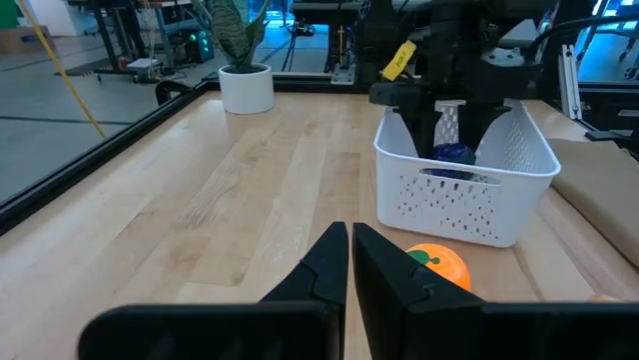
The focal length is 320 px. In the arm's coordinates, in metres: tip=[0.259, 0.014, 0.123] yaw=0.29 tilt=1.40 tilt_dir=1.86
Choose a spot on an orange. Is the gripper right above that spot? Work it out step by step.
Orange: pixel (435, 256)
Where the gripper would land: below the image
Gap right in the image ≈ 0.070 m
Gap up in the image ≈ 0.089 m
Image right, in the arm's axes = (cos(yaw), sin(yaw)) = (cos(0.29), sin(0.29)) = (0.958, 0.286)
Image up, in the arm's axes = (-sin(yaw), cos(yaw)) = (-0.286, 0.958)
Move = gap right * image right + gap up * image up = 0.070 * (0.958, 0.286) + 0.089 * (-0.286, 0.958) = (0.042, 0.105) m
Goal = tip + move = (0.259, 0.014) + (0.042, 0.105) = (0.301, 0.119) m
Distance to move = sqrt(0.042^2 + 0.105^2) = 0.113 m
Lined up (within 0.02 m)? 0.113 >= 0.02, so no
